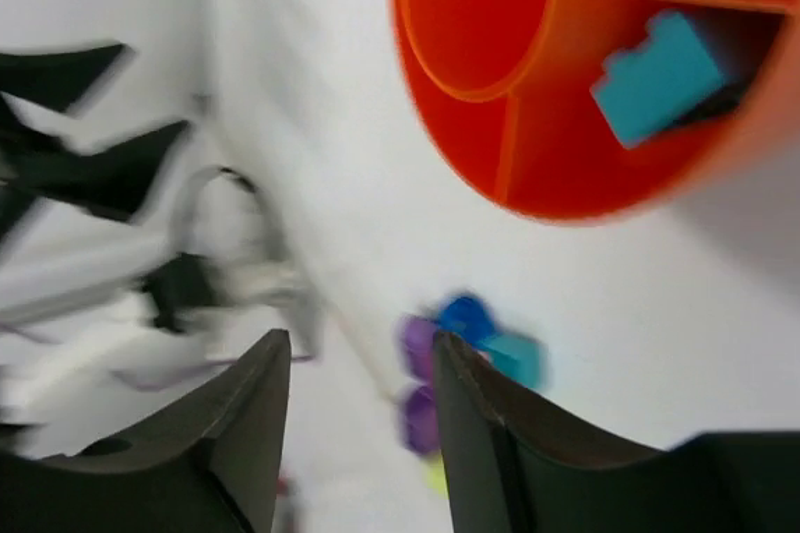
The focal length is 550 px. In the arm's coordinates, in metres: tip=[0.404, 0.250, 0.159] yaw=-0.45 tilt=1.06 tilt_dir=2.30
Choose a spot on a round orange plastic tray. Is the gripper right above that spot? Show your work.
Round orange plastic tray: at (514, 9)
Going straight down, the gripper lands at: (711, 204)
Error right in the image: about -0.043 m
Error up in the image: about 0.075 m
Image right, in the arm's axes = (cos(yaw), sin(yaw)) = (cos(-0.45), sin(-0.45)) = (0.900, -0.435)
Image up, in the arm's axes = (-sin(yaw), cos(yaw)) = (0.435, 0.900)
Move = error right * image right + error up * image up = -0.043 * (0.900, -0.435) + 0.075 * (0.435, 0.900) = (-0.006, 0.086) m
Goal = tip + move = (0.404, 0.250) + (-0.006, 0.086) = (0.398, 0.336) m
Distance to move = sqrt((-0.006)^2 + 0.086^2) = 0.086 m
Lined up (within 0.02 m)? 0.086 >= 0.02, so no
